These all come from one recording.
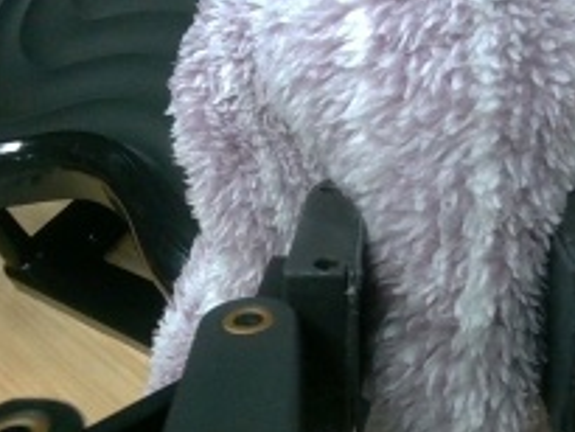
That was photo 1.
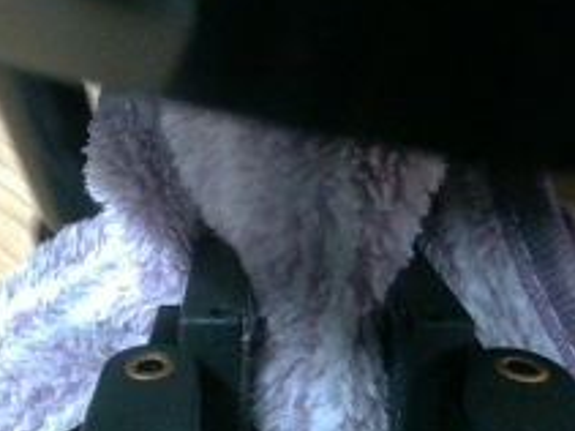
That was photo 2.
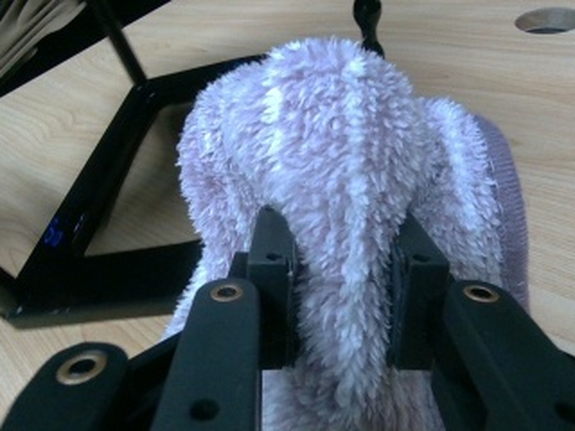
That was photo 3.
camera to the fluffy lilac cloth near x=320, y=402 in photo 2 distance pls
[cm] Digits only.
8.1
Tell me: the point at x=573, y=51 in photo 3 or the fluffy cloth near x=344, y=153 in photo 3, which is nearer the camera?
fluffy cloth near x=344, y=153 in photo 3
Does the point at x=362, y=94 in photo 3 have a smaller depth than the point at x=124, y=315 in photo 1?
yes
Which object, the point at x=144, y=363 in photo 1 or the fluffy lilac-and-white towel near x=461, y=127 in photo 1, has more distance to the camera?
point at x=144, y=363 in photo 1
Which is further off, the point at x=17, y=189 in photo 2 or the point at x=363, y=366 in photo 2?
point at x=17, y=189 in photo 2
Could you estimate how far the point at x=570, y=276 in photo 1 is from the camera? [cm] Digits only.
7.3
